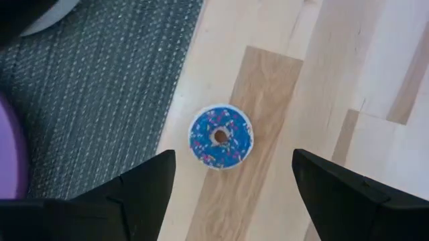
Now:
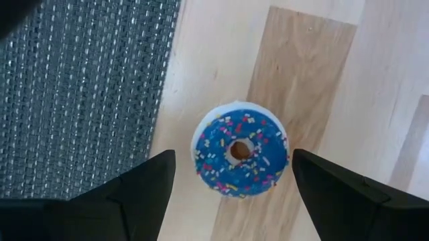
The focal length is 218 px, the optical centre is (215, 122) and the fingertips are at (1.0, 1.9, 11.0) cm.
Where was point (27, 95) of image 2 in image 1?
[86, 92]
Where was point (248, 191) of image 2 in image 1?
[223, 162]
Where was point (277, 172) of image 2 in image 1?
[243, 150]
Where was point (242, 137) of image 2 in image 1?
[221, 125]
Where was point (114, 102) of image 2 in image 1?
[141, 100]
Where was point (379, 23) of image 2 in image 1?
[318, 60]
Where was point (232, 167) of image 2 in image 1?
[214, 145]
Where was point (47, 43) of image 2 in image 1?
[105, 60]
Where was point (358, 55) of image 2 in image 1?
[304, 79]
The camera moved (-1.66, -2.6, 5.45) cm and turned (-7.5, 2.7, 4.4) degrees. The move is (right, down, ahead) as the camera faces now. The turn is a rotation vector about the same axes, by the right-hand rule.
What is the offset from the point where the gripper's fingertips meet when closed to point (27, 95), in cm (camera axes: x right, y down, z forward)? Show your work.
Match in image 1: (86, 92)
Lens distortion: small
Corrected for the turn = (86, 92) rotated by (7.5, -2.7, -4.4) degrees = (65, 72)
Shift in x = 65 - 27 = 38 px
Pixels from centre = 65 - 215 = -150 px
Depth = (focal length × move right - pixels from centre × move ahead) / shift = (218 × (-1.66) - (-150) × 5.45) / 38 = (-361.88 - (-817.5)) / 38 = 455.62 / 38 = 12.0 cm
Right of the camera ≈ -10.6 cm
Down from the camera ≈ -1.5 cm
Offset = (right, down, depth) - fingertips = (-10.6, -1.5, 12.0) - (1.0, 1.9, 11.0) = (-11.6, -3.4, 1.0) cm
Is that point where the fingertips would close? no
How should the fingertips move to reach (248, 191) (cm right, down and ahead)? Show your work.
Match in image 1: (223, 162)
Lens distortion: small
Corrected for the turn = (223, 162) rotated by (7.5, -2.7, -4.4) degrees = (215, 133)
Shift in y = 133 - 191 = -58 px
Pixels from centre = 133 - 122 = 11 px
Depth = (focal length × move down - pixels from centre × move ahead) / shift = (218 × (-2.6) - 11 × 5.45) / (-58) = (-566.8 - 59.95) / (-58) = -626.75 / (-58) = 10.8 cm
Right of the camera = (x - centre x) × depth / focal length = (248 - 215) × 10.8 / 218 = 1.6 cm
Down from the camera = (y - centre y) × depth / focal length = (191 - 122) × 10.8 / 218 = 3.4 cm
Offset = (right, down, depth) - fingertips = (1.6, 3.4, 10.8) - (1.0, 1.9, 11.0) = (0.6, 1.5, -0.2) cm
Is that point where the fingertips would close? maybe
